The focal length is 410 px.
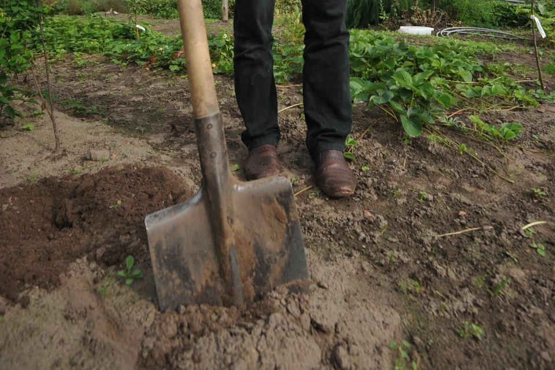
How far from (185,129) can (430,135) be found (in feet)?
4.91

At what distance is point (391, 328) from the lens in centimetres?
130

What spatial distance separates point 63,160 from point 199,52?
1289 mm

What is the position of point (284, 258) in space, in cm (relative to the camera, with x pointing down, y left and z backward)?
(25, -2, -139)

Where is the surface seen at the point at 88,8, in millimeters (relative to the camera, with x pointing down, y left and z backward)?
(-3700, 3974, -8703)

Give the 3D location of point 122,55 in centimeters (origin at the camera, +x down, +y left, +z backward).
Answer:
(-140, 167, -446)

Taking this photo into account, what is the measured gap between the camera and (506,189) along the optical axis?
202 cm

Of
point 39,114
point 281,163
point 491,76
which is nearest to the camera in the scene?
point 281,163

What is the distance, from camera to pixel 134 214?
68.8 inches

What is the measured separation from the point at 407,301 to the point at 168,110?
2.18 metres

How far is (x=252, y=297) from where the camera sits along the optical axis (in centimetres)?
136

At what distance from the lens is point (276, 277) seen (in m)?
1.39

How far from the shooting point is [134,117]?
283cm

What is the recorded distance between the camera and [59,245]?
159cm

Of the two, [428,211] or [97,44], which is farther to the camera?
[97,44]

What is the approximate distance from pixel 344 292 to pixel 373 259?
0.23m

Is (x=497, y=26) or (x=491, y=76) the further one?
(x=497, y=26)

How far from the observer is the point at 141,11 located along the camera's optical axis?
812cm

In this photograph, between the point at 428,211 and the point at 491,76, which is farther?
the point at 491,76

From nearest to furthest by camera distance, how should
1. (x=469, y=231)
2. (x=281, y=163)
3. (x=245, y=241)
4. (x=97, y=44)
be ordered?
(x=245, y=241), (x=469, y=231), (x=281, y=163), (x=97, y=44)

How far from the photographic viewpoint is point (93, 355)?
3.95ft

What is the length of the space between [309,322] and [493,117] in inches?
81.6

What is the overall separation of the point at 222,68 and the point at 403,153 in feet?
6.51
